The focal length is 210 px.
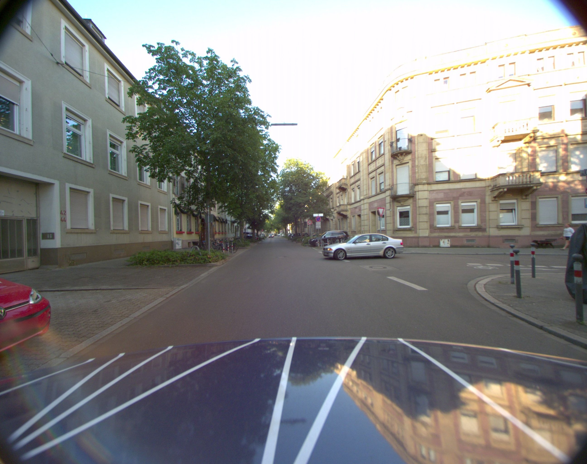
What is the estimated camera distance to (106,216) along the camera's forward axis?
38.2ft

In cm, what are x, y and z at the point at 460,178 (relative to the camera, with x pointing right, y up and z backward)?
(1261, 421, -1570)

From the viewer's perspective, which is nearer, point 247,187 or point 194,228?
point 247,187

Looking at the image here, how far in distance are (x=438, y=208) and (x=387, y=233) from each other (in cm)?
423

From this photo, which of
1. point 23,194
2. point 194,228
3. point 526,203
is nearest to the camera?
point 23,194

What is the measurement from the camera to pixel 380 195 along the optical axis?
65.9 feet

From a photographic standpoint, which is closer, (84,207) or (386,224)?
(84,207)

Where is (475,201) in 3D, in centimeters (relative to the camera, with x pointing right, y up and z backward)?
(1357, 243, -1549)

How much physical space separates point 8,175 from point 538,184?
26.9m

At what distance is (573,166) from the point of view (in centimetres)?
1400

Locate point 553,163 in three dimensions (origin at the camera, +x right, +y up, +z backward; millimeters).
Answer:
(17931, 4913, -14303)

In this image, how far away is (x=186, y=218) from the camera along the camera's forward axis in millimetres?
22622

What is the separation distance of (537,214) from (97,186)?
27.9 metres

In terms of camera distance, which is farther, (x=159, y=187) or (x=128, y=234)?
(x=159, y=187)

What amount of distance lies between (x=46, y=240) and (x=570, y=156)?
30.3 meters

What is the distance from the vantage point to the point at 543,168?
1446 cm

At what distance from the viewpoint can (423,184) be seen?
1627cm

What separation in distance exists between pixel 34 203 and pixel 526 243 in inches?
1101

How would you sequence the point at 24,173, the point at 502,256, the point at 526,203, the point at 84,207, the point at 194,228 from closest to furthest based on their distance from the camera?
the point at 24,173 → the point at 84,207 → the point at 502,256 → the point at 526,203 → the point at 194,228

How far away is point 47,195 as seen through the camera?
8.85 m

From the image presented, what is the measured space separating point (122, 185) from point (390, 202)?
19974 mm

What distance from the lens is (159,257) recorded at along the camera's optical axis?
10.4m

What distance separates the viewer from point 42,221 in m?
8.87
